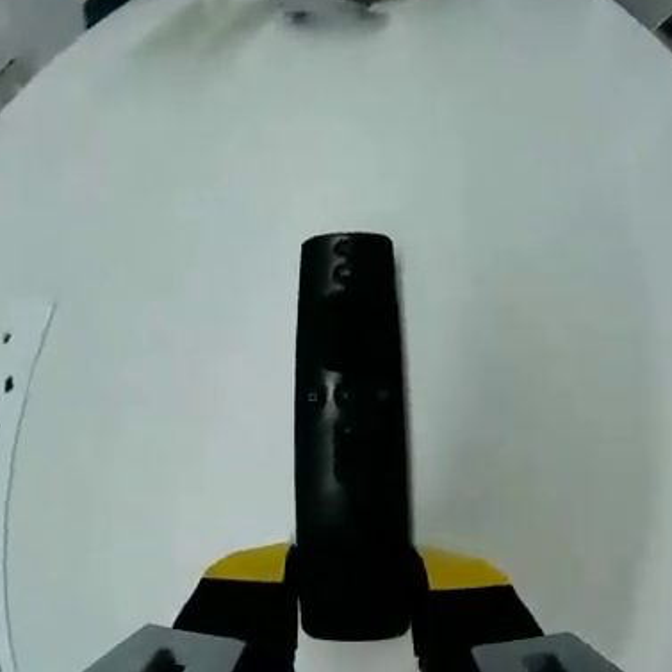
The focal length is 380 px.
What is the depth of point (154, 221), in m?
0.18
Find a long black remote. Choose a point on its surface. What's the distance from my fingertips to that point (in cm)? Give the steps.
Where the fingertips would meet: pixel (353, 504), depth ~ 12.4 cm
Long black remote: pixel (355, 565), depth ~ 10.2 cm
Ahead = object depth - fingertip depth = 10.2 - 12.4 = -2.2 cm
Right of the fingertips ~ 0.1 cm
Down from the fingertips ~ 1.2 cm
Total distance = sqrt(ahead**2 + right**2 + down**2) = sqrt((-2.2)**2 + 0.1**2 + 1.2**2) = 2.5 cm
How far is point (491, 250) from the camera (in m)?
0.16
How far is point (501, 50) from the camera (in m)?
0.22
